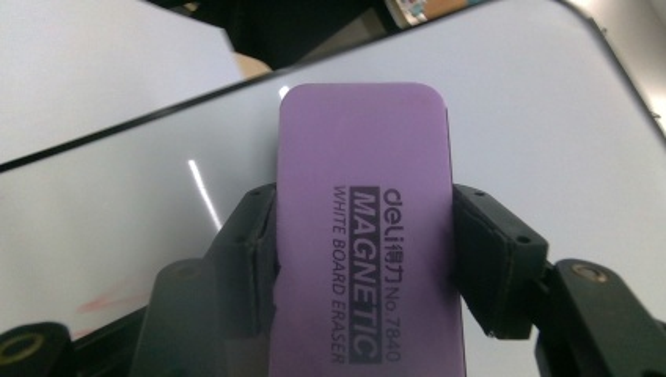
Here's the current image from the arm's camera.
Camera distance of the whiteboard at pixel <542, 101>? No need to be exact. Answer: 14 centimeters
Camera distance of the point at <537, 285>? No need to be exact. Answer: 7 centimeters
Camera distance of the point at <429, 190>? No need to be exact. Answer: 9 centimeters
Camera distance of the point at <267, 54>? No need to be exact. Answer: 128 centimeters
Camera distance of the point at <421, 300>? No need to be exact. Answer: 8 centimeters
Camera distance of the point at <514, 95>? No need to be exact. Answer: 14 centimeters
